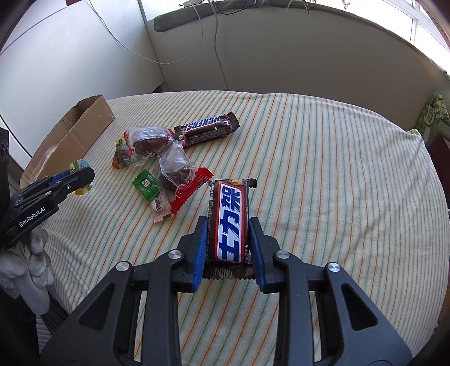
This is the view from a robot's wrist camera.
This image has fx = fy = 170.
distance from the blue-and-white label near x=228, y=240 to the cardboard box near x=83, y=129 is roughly 318 mm
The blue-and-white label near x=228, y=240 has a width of 17 mm.
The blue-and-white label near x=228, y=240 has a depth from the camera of 99 mm.
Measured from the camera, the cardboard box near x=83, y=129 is 227 mm away.
